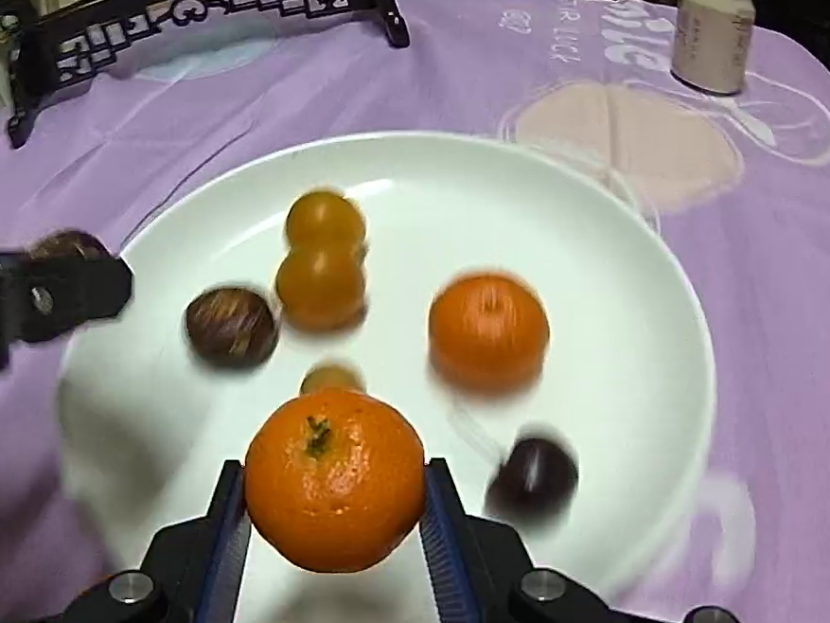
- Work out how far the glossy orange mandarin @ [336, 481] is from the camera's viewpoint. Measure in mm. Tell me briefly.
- The range from the camera to the glossy orange mandarin @ [336, 481] is 105 millimeters.
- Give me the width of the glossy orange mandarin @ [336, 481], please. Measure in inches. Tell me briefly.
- A gripper closing on the glossy orange mandarin @ [336, 481] needs an opening of about 1.4 inches.
